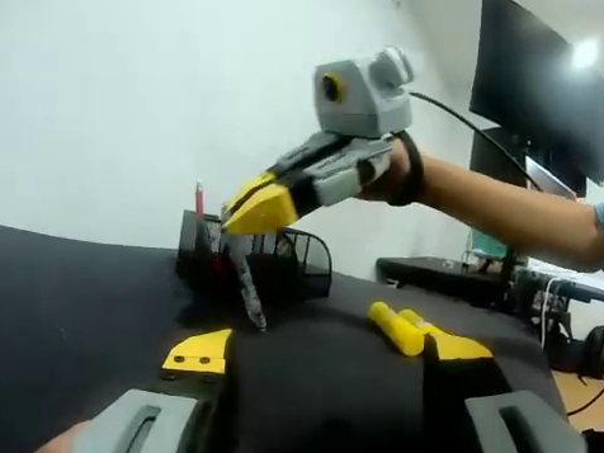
please estimate depth for point x=345, y=137

~8.8 inches

Could you estimate how far point x=372, y=382 is from the camera?

~7.5 inches

At what distance from the camera does point x=268, y=118 appear?

~27.2 inches

What's farther from the viewpoint: point x=293, y=91 or point x=244, y=0?

Point x=293, y=91

From where this photo was taken, how far away is point x=397, y=22?

~44.6 inches

What is the distance between the camera and point x=184, y=388?

~2.6 inches

